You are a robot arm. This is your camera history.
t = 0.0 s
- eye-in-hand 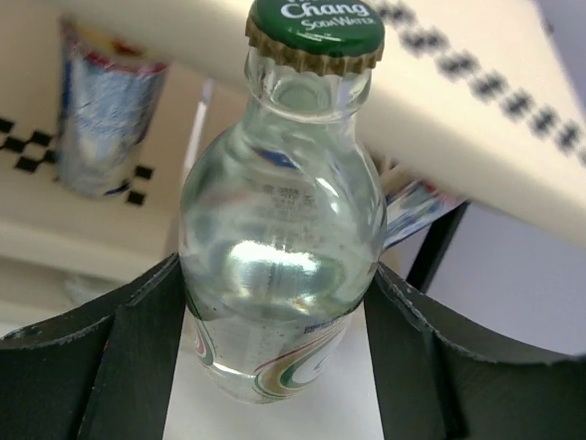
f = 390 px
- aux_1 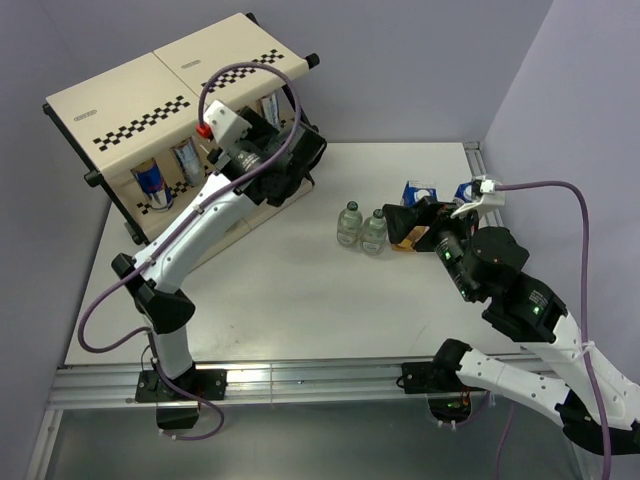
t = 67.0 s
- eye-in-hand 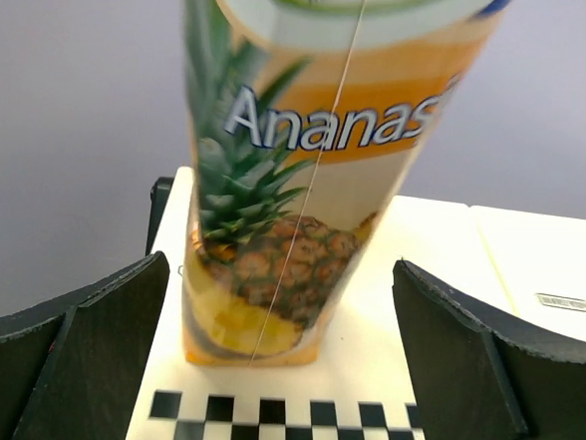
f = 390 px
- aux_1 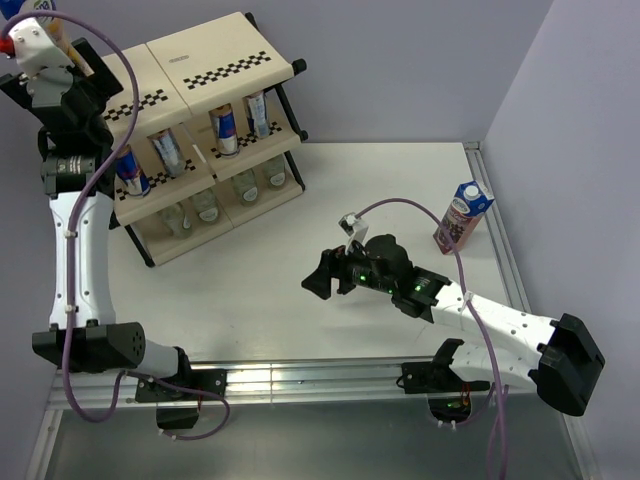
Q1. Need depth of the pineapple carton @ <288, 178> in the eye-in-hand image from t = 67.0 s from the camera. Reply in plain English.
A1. Roughly 9.4cm.

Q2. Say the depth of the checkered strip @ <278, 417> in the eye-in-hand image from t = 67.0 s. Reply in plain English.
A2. It's roughly 18.0cm from the lens.

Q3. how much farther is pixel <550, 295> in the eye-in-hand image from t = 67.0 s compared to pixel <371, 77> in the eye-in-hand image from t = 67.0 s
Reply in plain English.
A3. My estimate is 18.8cm.

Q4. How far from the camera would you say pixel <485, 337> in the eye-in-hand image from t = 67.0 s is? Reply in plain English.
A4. I'd say 7.8cm.

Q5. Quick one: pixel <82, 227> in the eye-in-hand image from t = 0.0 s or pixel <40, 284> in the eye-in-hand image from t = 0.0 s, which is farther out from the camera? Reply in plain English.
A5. Pixel <40, 284> in the eye-in-hand image from t = 0.0 s is further.

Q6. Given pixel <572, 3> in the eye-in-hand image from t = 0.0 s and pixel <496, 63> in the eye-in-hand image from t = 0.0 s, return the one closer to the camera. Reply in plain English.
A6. Pixel <496, 63> in the eye-in-hand image from t = 0.0 s, I think.

